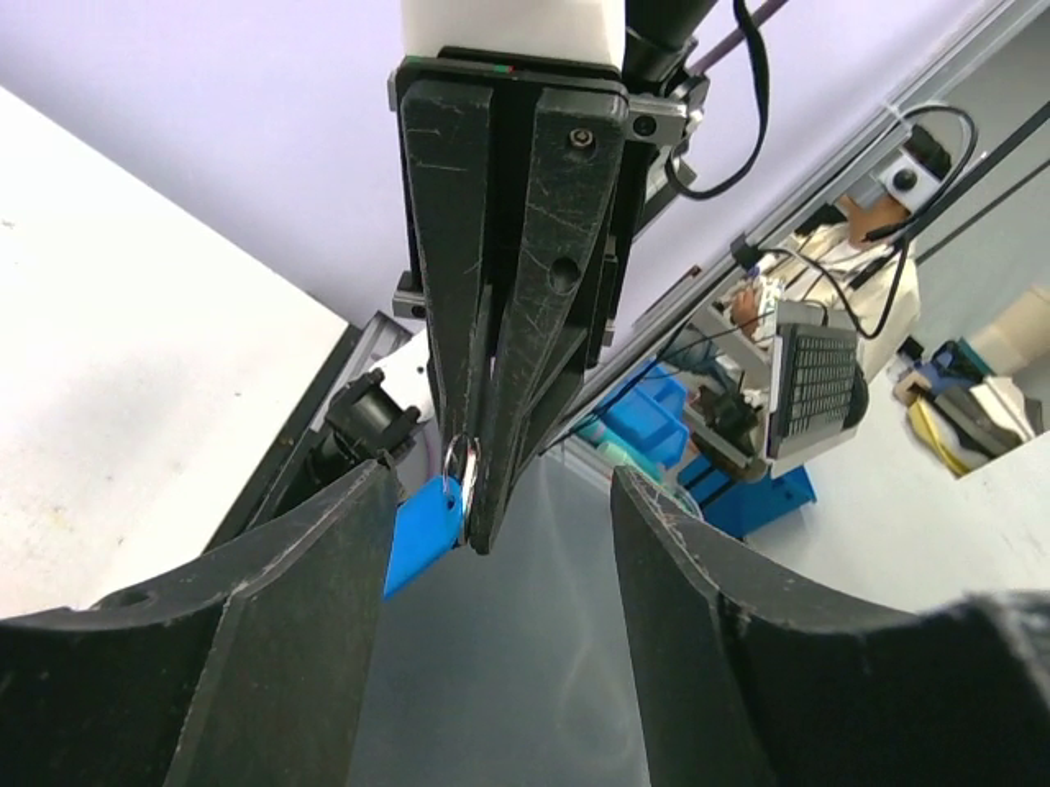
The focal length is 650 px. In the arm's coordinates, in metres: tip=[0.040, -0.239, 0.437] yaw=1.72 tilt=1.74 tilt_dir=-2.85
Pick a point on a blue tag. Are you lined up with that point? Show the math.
Blue tag: at (429, 525)
Spot straight below the gripper: (424, 542)
Error right in the image ≈ 0.001 m
Error up in the image ≈ 0.006 m
Image right, in the arm's axes = (cos(yaw), sin(yaw)) = (cos(1.72), sin(1.72)) = (-0.149, 0.989)
Image up, in the arm's axes = (-sin(yaw), cos(yaw)) = (-0.989, -0.149)
Move = error right · image right + error up · image up = 0.001 · (-0.149, 0.989) + 0.006 · (-0.989, -0.149) = (-0.006, 0.000) m
Target = tip + move = (0.040, -0.239) + (-0.006, 0.000) = (0.034, -0.239) m
Distance to move = √((-0.006)² + 0.000²) = 0.006 m
Lined up (within 0.02 m)? 0.006 < 0.02, so yes
